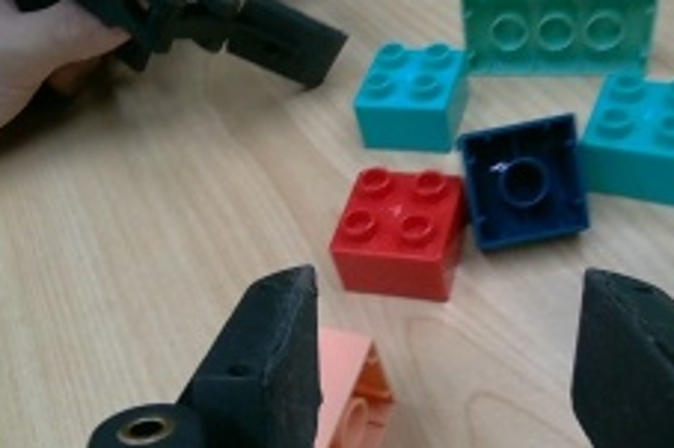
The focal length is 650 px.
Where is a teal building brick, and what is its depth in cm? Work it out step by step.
Location: (547, 25)
Endpoints: (465, 29), (655, 22)
Size in pixels = √((655 − 465)² + (29 − 22)²) = 190 px
Physical size ≈ 6.4 cm
Depth = focal length × physical size / size in pixels = 650 × 6.4 / 190 = 21.9 cm
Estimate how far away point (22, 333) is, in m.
0.204
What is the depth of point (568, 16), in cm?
21.6
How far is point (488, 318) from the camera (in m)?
0.176
